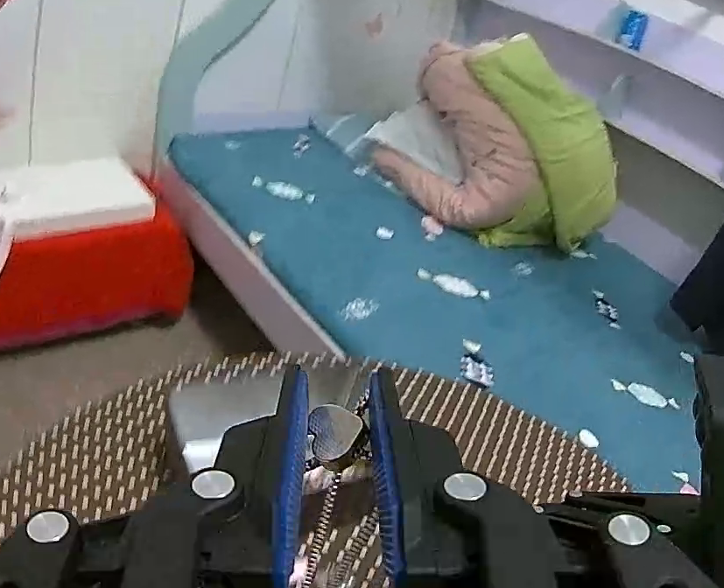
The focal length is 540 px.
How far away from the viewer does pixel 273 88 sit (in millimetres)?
1608

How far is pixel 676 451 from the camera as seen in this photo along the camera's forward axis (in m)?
0.910

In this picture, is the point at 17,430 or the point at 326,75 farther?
the point at 326,75

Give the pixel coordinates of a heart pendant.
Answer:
(335,435)

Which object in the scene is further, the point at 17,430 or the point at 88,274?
the point at 88,274

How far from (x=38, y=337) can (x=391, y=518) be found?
1360mm

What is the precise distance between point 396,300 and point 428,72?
77.3 cm

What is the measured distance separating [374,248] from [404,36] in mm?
994

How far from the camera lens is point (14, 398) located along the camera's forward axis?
42.46 inches

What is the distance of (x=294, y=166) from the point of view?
150.8 cm

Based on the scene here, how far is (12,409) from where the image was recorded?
1.055m

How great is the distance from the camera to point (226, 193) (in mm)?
1287

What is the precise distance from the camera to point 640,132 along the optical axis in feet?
4.880

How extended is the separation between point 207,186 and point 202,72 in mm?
375

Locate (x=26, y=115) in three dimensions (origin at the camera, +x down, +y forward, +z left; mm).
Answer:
(-451, 1154, 877)

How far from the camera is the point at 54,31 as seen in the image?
107.2 cm

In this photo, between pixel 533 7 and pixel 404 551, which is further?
pixel 533 7

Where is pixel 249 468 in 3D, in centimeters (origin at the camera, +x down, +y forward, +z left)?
(3.0, 8.7, 1.9)
